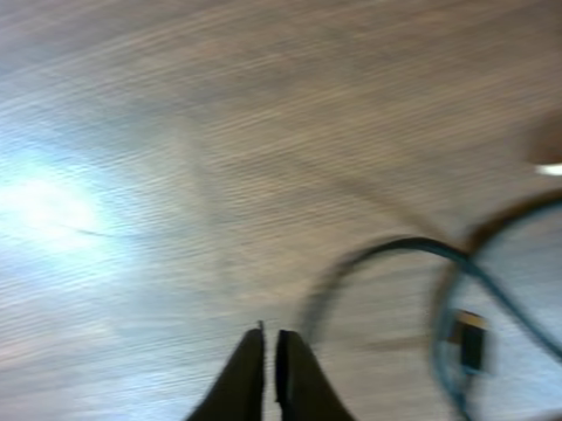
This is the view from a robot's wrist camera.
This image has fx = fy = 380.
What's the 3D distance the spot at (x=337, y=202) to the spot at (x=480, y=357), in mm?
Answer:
105 mm
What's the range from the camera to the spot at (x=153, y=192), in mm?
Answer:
190 mm
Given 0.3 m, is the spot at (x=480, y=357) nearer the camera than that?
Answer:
Yes
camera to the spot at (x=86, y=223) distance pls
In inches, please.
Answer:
8 in
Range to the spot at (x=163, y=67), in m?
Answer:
0.18 m
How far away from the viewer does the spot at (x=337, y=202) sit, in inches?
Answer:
7 in
